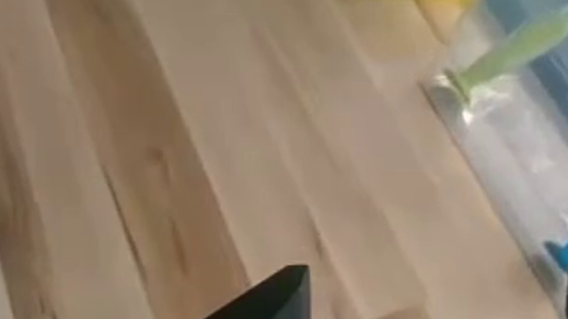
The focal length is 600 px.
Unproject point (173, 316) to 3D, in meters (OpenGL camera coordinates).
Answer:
(-0.042, -0.062, -0.244)

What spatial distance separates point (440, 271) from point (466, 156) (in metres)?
0.098

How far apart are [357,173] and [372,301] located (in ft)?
0.252

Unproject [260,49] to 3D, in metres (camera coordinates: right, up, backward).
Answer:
(-0.012, 0.064, -0.359)

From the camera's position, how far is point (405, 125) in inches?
14.76

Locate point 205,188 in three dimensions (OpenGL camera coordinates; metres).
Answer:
(-0.035, -0.013, -0.286)

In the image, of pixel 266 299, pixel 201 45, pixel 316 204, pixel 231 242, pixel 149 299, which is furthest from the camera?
pixel 201 45

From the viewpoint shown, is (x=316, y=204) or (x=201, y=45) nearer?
(x=316, y=204)

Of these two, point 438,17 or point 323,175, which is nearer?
point 323,175

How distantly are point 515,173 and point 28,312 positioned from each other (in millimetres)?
265

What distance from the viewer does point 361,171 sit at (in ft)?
1.096

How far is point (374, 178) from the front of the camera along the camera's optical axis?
1.096 ft

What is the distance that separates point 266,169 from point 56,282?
4.37 inches

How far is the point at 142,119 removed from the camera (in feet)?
0.967

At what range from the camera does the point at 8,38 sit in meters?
0.293

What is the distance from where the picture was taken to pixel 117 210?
26.2cm

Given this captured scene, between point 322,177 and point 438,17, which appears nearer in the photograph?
point 322,177

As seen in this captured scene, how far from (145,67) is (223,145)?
0.181 feet

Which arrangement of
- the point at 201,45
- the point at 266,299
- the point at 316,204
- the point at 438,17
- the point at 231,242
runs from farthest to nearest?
the point at 438,17
the point at 201,45
the point at 316,204
the point at 231,242
the point at 266,299

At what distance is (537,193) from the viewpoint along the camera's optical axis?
1.116 feet

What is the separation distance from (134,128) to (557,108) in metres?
0.219

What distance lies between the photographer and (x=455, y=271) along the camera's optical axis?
1.041 feet

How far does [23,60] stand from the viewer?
0.946ft
